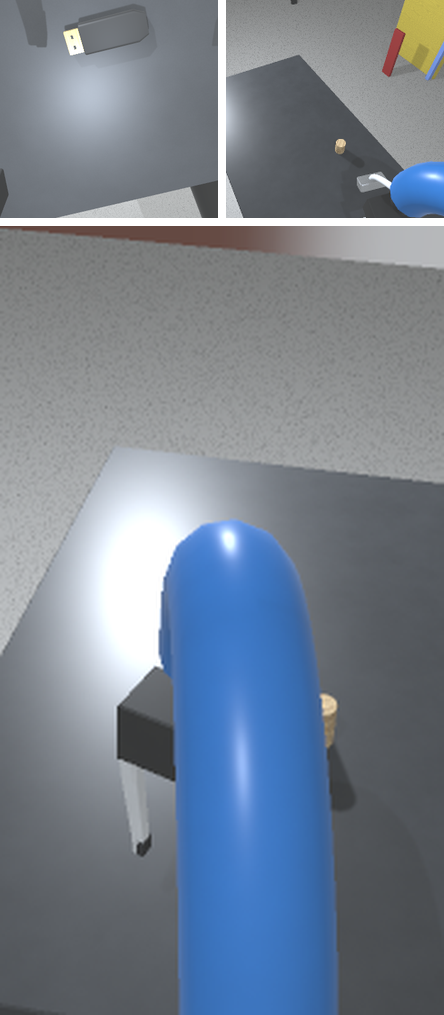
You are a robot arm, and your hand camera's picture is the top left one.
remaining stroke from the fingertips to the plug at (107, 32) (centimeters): 7.4
